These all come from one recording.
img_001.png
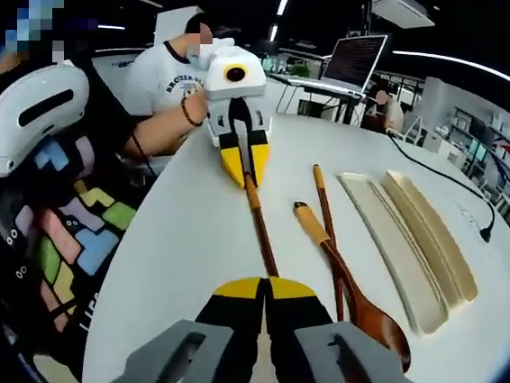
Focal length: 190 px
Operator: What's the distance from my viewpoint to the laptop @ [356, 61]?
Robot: 18.8in.
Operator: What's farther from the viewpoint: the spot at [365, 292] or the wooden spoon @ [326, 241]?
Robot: That's the wooden spoon @ [326, 241].
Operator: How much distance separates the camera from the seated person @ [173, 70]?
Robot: Somewhere near 20.6in.
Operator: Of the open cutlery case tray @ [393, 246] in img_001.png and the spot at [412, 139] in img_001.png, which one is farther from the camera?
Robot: I'd go with the spot at [412, 139] in img_001.png.
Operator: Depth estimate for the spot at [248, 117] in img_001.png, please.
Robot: The spot at [248, 117] in img_001.png sits about 9.1in away.
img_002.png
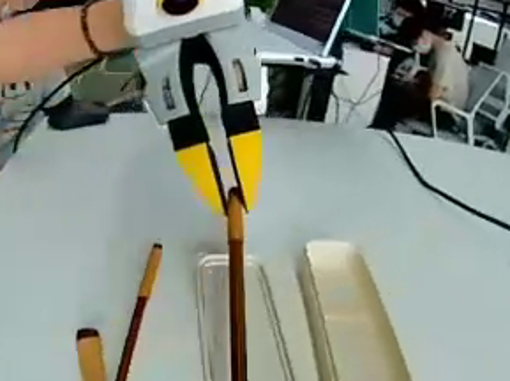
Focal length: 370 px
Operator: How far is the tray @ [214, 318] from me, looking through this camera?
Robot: Around 9.6in.
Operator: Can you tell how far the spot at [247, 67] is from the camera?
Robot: 9.3in or so.
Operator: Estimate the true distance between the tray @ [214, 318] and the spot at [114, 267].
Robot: I get 3.7in.
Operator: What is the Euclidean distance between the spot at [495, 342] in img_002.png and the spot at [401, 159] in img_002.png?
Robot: roughly 14.4in
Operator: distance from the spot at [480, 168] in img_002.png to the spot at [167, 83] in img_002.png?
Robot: That's roughly 24.5in.
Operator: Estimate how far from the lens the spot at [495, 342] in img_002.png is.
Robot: About 9.8in.
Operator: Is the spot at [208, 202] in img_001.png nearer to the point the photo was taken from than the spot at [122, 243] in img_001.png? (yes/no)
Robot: no
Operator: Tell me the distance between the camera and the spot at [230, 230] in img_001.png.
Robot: The camera is 6.3in from the spot at [230, 230] in img_001.png.
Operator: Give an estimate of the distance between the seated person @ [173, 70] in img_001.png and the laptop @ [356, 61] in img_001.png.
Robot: Looks like 25.1in.
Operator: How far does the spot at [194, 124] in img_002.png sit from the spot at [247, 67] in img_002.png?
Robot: Roughly 2.0in in a straight line.
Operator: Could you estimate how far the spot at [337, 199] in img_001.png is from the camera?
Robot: Approximately 8.3in.
